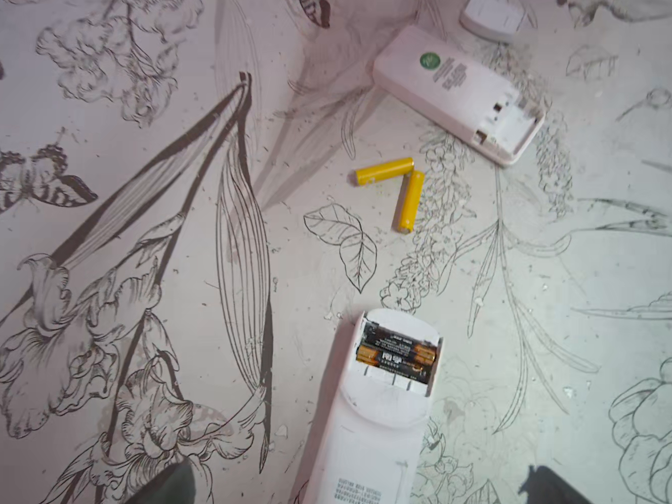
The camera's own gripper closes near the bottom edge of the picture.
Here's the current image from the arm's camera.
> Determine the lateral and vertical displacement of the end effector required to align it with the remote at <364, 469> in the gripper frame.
Shift 0.6 centimeters right and 7.9 centimeters down.
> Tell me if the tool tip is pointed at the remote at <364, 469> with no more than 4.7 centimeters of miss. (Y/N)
N.
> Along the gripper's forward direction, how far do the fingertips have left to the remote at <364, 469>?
Looks like 6.7 centimeters.
